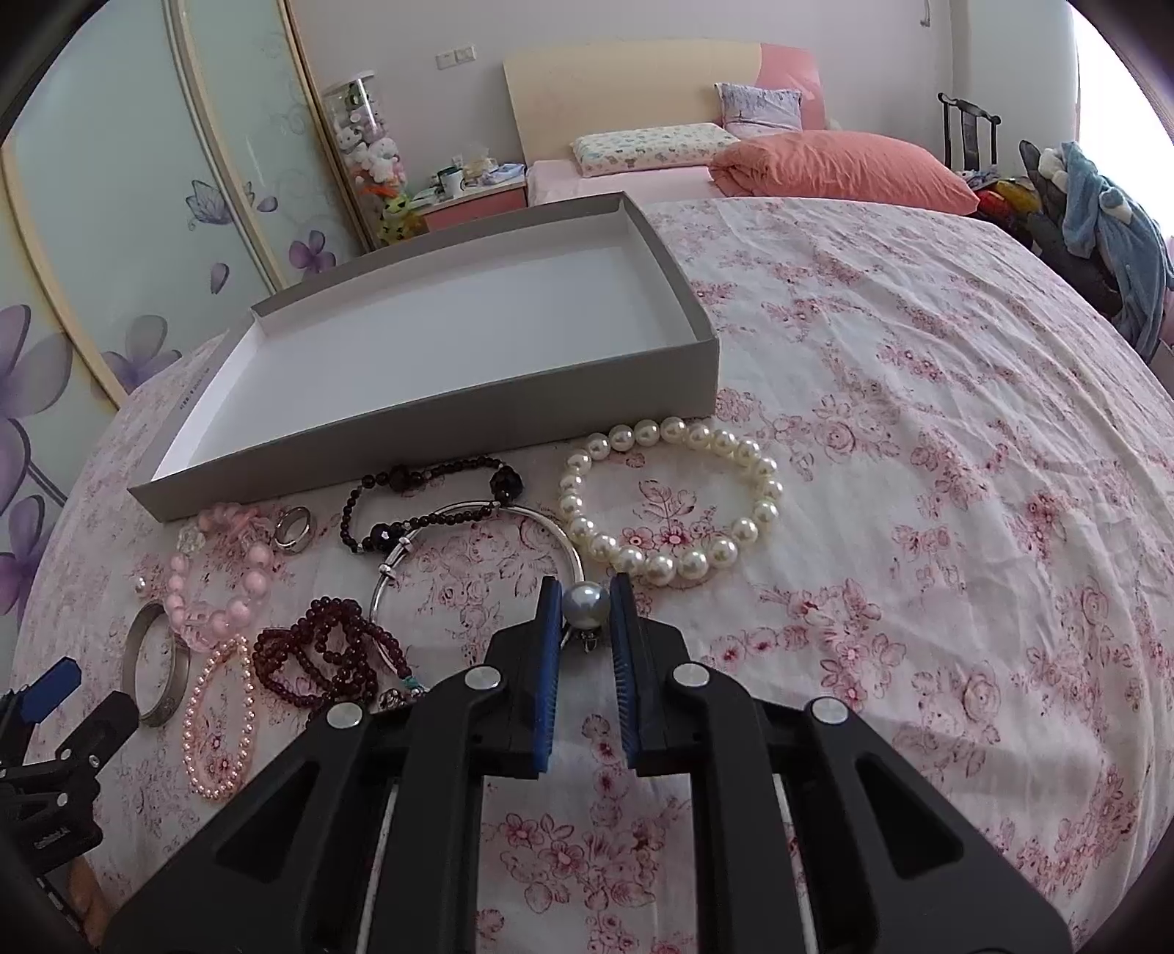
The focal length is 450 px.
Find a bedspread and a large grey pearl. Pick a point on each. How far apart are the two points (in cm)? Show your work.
Bedspread: pixel (963, 568), depth ~ 10.8 cm
Large grey pearl: pixel (585, 604), depth ~ 11.5 cm
Difference across the image ~ 12.4 cm
Depth difference = 11.5 - 10.8 = 0.7 cm
Straight-line distance = sqrt(difference across the image**2 + depth difference**2) = sqrt(12.4**2 + 0.7**2) = 12.4 cm
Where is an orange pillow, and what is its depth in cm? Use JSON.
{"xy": [821, 164], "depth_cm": 78.1}
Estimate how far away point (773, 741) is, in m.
0.063
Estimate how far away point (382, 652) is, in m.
0.122
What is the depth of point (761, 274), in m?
0.234
